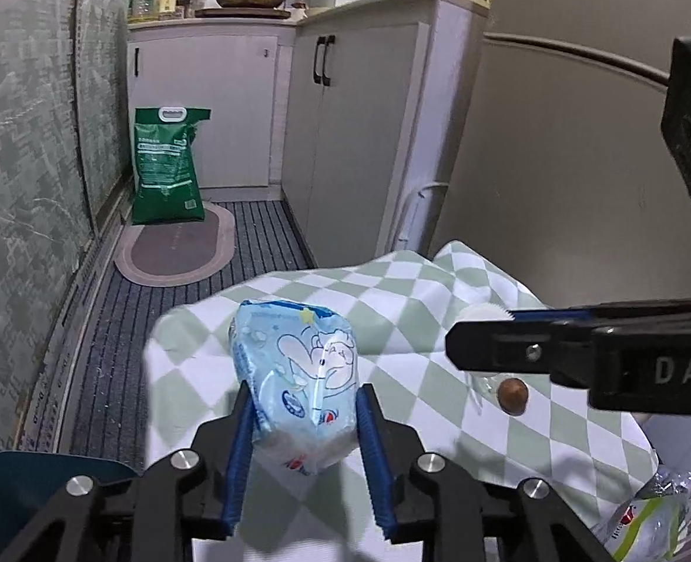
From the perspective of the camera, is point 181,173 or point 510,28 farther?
point 181,173

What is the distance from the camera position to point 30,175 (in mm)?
436

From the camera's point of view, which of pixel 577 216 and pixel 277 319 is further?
pixel 577 216

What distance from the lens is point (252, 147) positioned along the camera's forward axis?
49.61 inches

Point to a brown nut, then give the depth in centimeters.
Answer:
[512, 397], 18.7 centimeters

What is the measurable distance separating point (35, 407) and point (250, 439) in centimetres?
58.9

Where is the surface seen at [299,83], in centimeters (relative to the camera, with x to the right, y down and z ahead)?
(-13.0, -63.4, 102.8)

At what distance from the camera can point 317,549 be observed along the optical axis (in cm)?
11.1

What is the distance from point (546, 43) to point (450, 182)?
10.16 inches

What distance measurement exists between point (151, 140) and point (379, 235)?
3.041 feet

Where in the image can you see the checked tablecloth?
(368, 529)

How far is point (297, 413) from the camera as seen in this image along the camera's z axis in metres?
0.11

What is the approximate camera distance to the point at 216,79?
1059mm

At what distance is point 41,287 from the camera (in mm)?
491

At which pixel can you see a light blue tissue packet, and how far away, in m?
(297, 376), 0.119 m

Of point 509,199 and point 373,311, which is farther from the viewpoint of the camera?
point 509,199

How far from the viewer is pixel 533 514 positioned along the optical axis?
0.188 feet

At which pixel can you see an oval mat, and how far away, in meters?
[174,253], 1.008 meters

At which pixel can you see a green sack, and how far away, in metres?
(165,168), 1.077 metres

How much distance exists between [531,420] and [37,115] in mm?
806

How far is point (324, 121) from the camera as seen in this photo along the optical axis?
2.726ft

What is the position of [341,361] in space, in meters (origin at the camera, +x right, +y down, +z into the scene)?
(-0.001, 0.031, 0.136)
